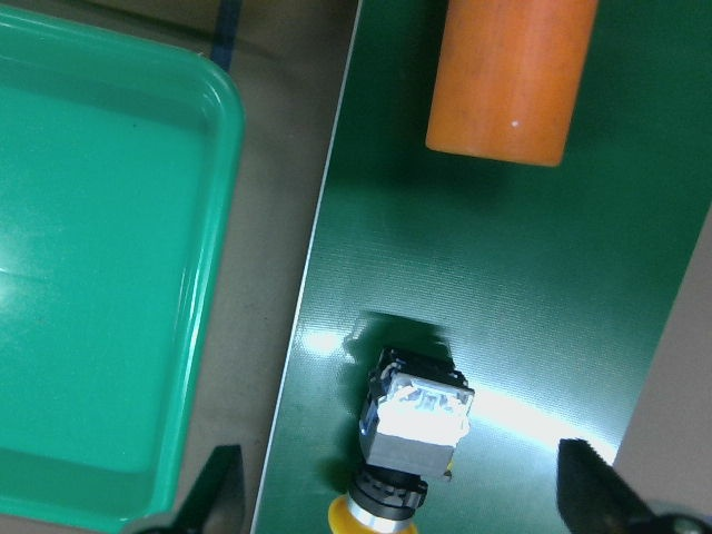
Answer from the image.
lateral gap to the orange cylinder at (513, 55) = 0.032 meters right
